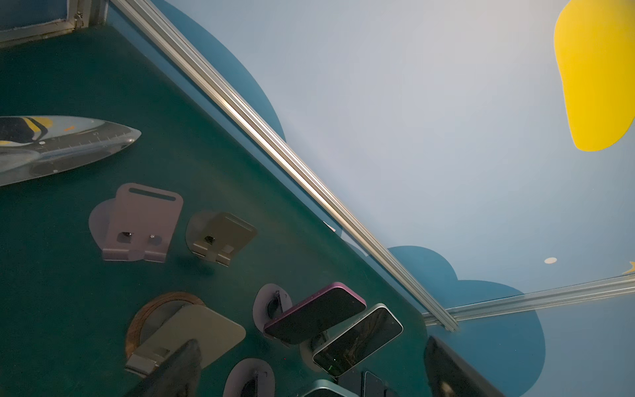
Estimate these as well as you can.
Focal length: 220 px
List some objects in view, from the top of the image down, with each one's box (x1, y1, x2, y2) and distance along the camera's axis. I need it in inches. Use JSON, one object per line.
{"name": "pink smartphone", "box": [264, 282, 366, 345], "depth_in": 11.4}
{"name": "white smartphone", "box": [313, 303, 403, 377], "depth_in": 13.4}

